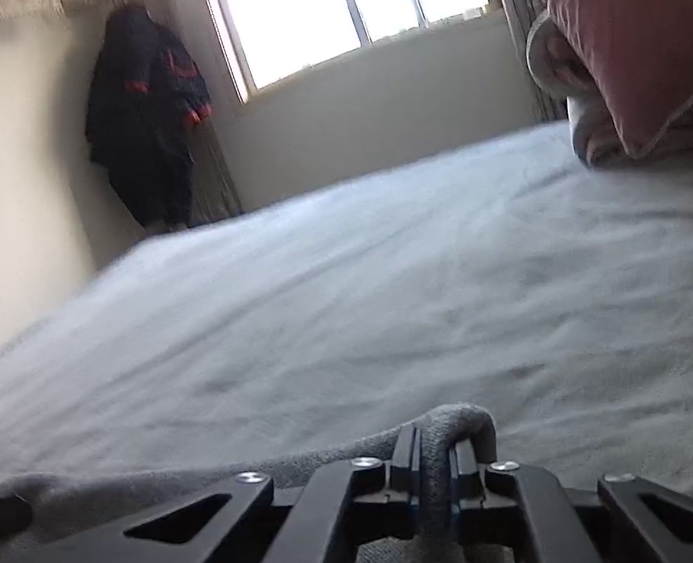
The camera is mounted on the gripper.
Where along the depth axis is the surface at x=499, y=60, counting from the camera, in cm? 210.7
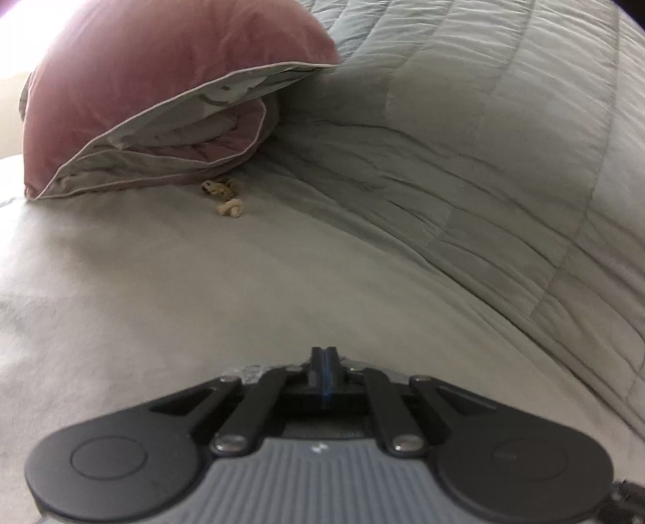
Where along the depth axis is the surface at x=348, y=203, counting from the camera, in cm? 41.6
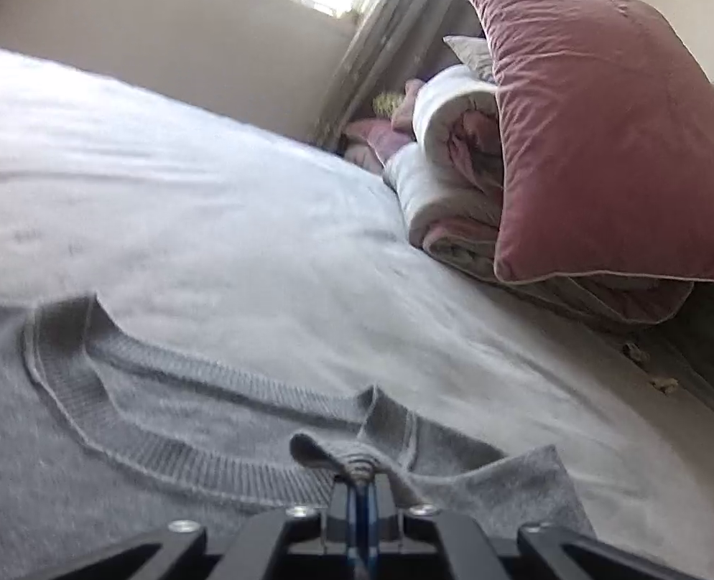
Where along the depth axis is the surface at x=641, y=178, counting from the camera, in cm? 54.6
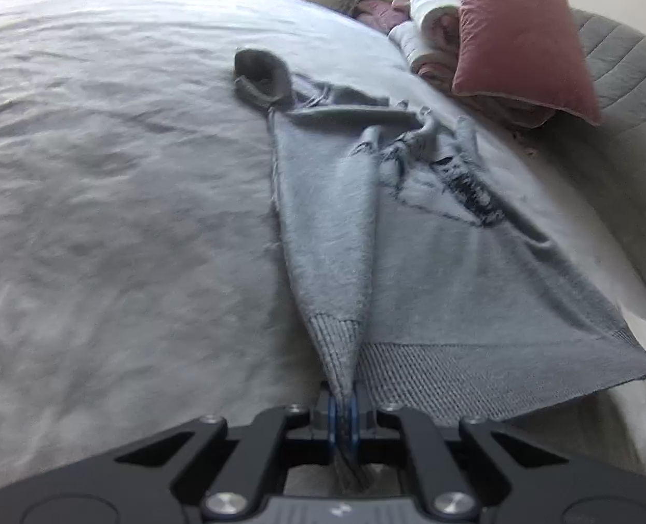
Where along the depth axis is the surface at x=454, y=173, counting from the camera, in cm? 45.6
